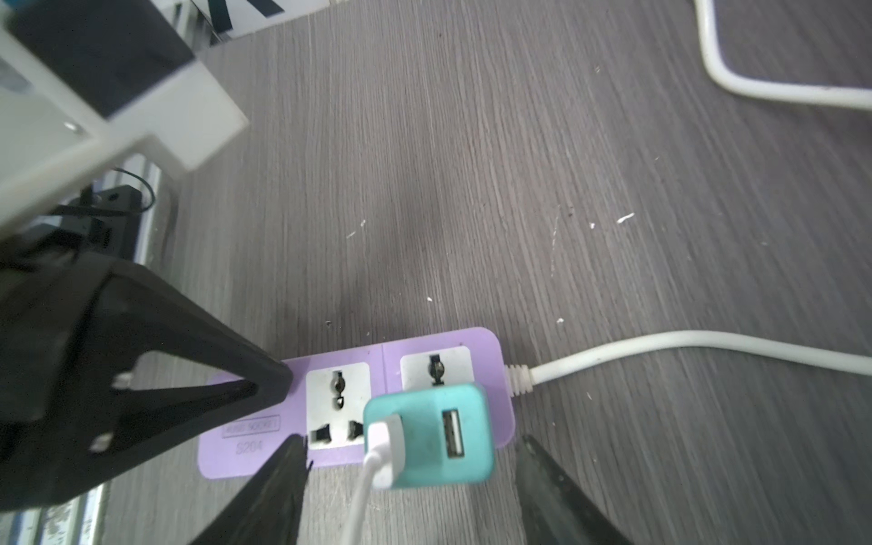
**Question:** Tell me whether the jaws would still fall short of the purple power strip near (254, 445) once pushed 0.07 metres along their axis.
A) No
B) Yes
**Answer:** A)

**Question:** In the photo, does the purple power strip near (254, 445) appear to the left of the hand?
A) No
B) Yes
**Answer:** B)

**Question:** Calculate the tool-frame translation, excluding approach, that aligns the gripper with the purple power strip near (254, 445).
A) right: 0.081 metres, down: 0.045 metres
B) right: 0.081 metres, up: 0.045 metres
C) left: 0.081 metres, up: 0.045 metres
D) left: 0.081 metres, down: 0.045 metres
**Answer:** D)

